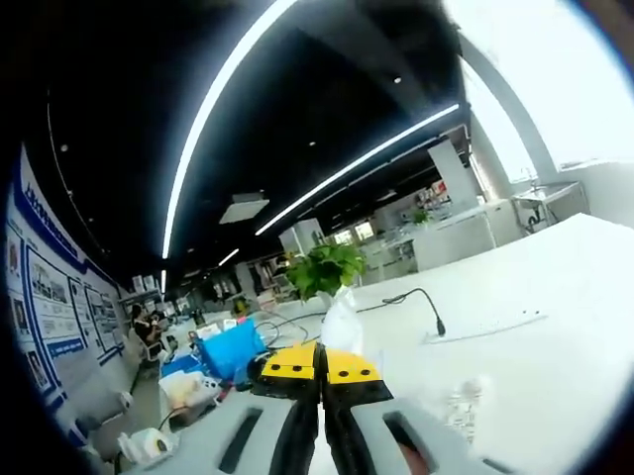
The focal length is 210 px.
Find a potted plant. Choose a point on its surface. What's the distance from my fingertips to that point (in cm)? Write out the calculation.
Where the fingertips would meet: pixel (346, 329), depth: about 12.8 cm
Potted plant: pixel (331, 266), depth: about 84.1 cm
Ahead = object depth - fingertip depth = 84.1 - 12.8 = 71.3 cm
Right of the fingertips: about -0.4 cm
Down from the fingertips: about 3.7 cm
Total distance = sqrt(ahead^2 + right^2 + down^2) = sqrt(71.3^2 + (-0.4)^2 + 3.7^2) = 71.4 cm
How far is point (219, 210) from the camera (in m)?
3.870
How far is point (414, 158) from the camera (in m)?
4.705
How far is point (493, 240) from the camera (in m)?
0.767
